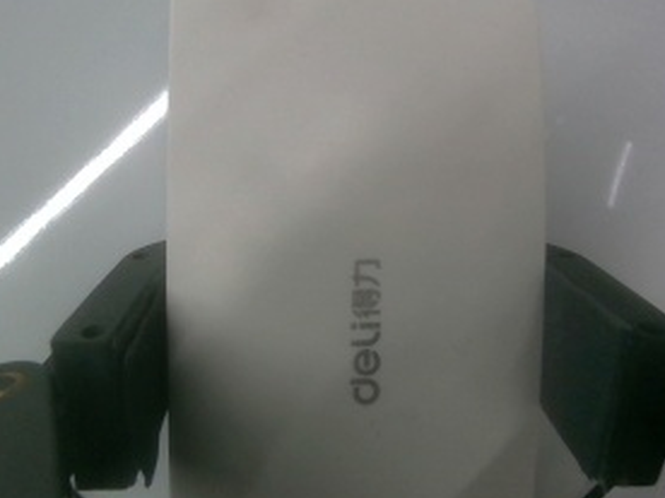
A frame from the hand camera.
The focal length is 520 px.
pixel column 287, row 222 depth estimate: 3.3 inches.
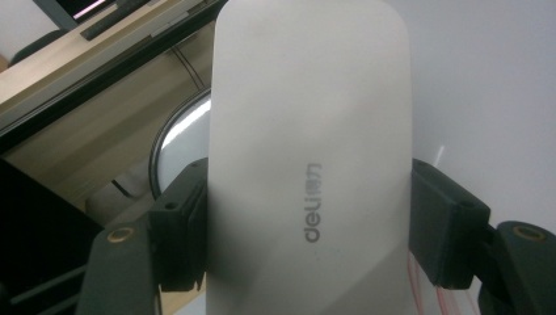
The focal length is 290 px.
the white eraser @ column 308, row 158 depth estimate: 3.3 inches.
